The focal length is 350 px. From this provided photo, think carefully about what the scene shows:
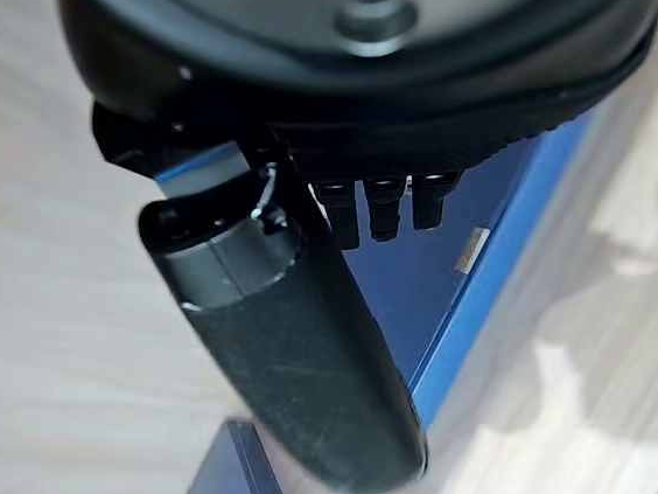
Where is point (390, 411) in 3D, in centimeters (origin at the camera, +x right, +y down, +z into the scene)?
(1.3, 3.5, 7.2)

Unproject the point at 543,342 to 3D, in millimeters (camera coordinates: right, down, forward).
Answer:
(142, 64, 226)

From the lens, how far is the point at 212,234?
54 millimetres

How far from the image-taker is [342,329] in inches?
2.52

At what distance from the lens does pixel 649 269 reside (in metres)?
0.197

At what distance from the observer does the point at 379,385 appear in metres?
0.070

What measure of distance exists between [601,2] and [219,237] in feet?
0.197

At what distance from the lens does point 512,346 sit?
0.790 ft

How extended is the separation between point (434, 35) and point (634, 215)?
23.8cm

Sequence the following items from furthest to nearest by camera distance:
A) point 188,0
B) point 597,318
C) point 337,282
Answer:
point 597,318, point 337,282, point 188,0

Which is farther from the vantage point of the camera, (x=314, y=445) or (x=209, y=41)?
(x=314, y=445)

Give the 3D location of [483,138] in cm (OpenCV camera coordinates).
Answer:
(2.9, -2.0, 6.6)

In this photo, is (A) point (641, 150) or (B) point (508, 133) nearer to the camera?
(B) point (508, 133)

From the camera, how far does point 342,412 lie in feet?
0.222

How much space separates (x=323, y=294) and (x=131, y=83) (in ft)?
0.138

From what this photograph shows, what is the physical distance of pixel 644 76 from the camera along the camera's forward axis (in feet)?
0.754

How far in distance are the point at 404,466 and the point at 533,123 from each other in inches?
3.01

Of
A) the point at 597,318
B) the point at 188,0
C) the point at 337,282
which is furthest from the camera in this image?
the point at 597,318

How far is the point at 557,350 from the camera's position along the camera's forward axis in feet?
0.717

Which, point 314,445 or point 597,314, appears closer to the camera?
point 314,445

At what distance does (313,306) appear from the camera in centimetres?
6.0

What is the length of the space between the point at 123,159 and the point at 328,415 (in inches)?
2.31
